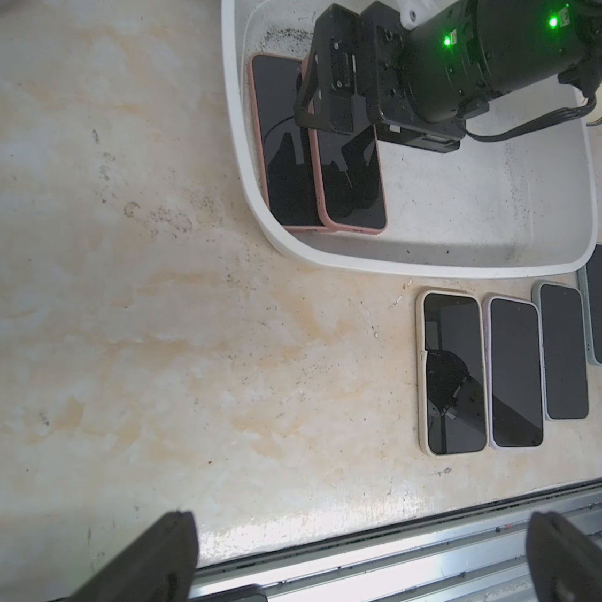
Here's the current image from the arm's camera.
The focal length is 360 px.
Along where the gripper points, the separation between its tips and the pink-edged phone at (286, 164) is 26.3 cm.
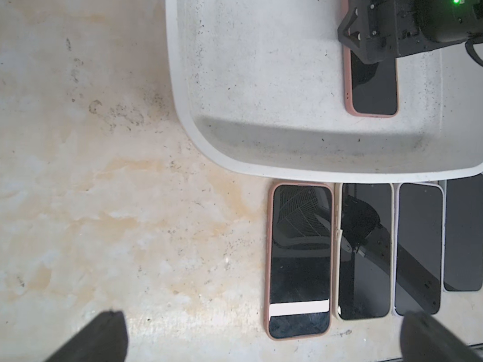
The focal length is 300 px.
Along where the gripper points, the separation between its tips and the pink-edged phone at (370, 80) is 28.0 cm.
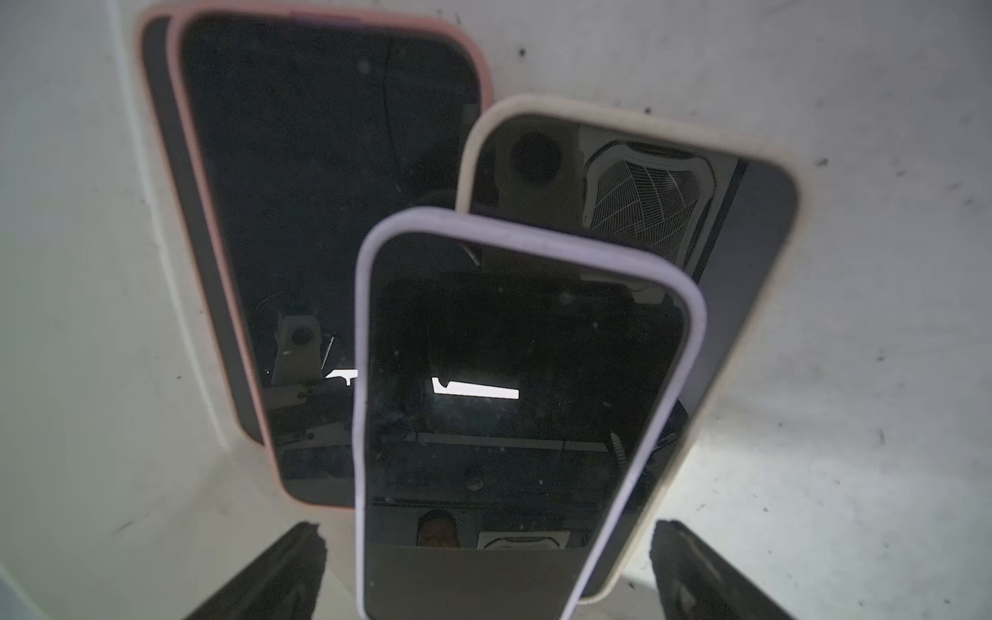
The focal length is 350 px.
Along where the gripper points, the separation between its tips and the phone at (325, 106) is 2.9 cm.
